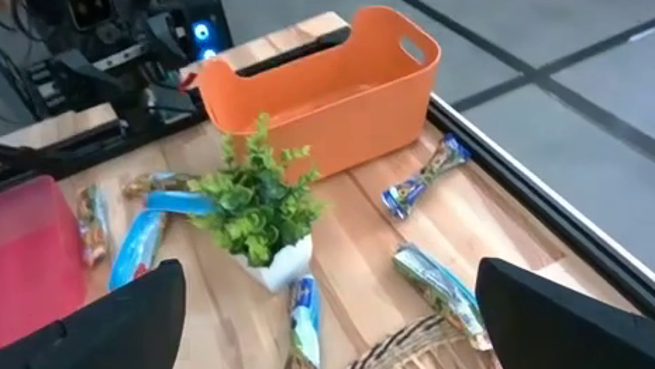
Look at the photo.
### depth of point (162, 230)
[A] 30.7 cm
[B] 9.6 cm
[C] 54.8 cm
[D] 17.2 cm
C

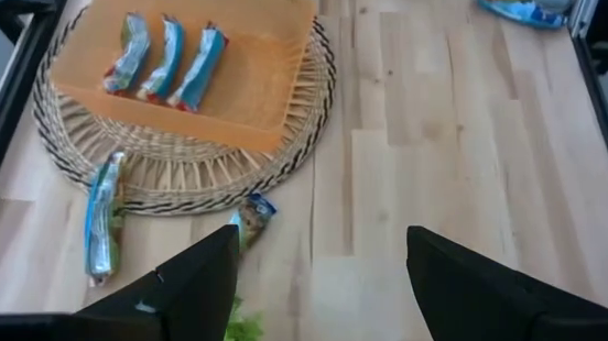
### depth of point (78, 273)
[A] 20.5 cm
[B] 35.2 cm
B

